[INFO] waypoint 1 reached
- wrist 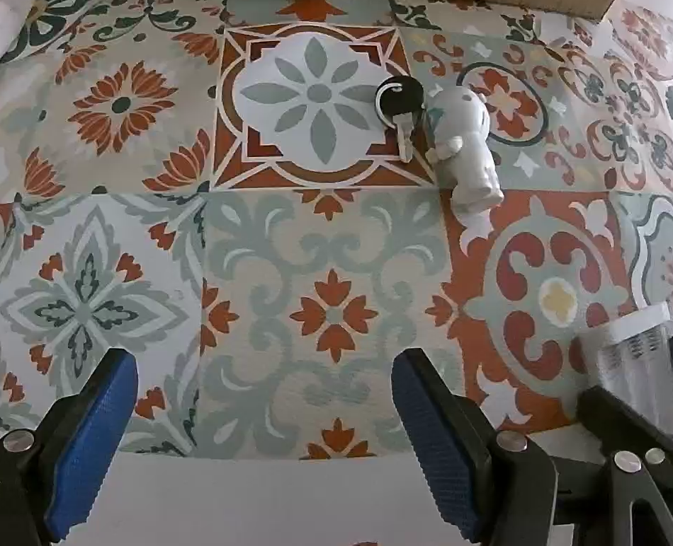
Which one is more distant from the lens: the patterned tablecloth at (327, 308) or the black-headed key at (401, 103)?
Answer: the black-headed key
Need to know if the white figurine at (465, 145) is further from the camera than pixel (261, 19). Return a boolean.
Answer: false
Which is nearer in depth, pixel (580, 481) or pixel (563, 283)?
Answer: pixel (580, 481)
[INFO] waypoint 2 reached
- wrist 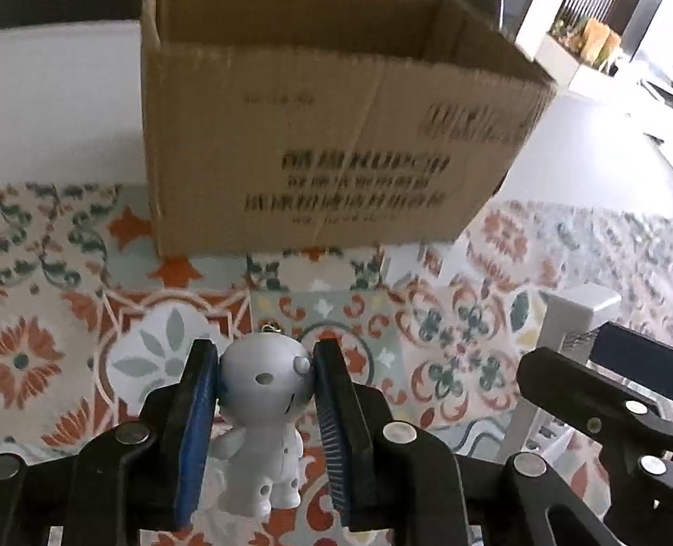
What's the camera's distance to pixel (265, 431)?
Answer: about 10.8 cm
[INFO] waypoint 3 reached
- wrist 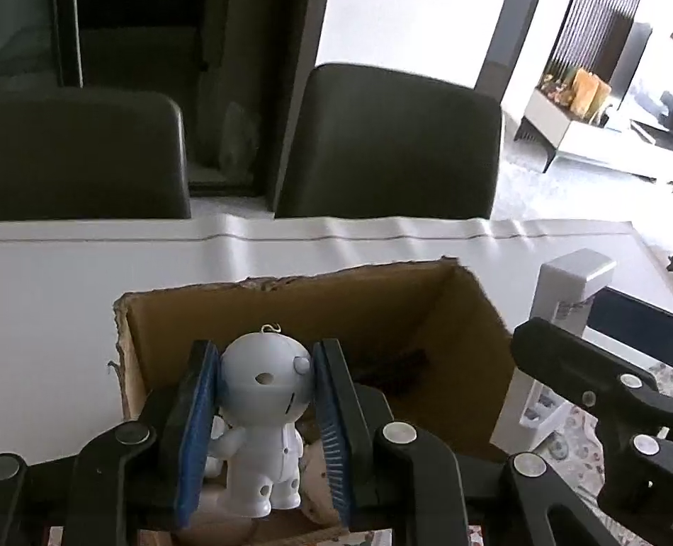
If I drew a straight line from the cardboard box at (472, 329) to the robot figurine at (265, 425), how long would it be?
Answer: about 22.8 cm
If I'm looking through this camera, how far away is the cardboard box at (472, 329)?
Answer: about 30.4 cm
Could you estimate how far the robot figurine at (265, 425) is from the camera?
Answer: about 10.8 cm
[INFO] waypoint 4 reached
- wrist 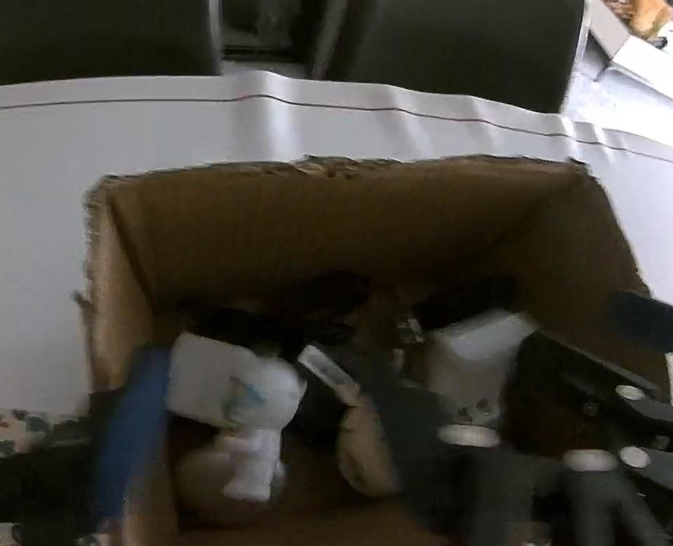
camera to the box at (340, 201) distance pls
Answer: about 17.3 cm
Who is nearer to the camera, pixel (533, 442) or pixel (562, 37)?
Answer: pixel (533, 442)
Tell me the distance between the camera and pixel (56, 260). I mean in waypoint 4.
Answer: about 25.9 cm
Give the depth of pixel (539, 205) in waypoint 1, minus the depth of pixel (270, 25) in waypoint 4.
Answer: -117.5 cm
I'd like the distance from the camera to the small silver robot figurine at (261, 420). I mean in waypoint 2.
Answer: about 10.7 cm
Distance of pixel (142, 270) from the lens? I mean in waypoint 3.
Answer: about 42.0 cm
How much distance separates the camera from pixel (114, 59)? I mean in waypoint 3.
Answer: about 159.3 cm
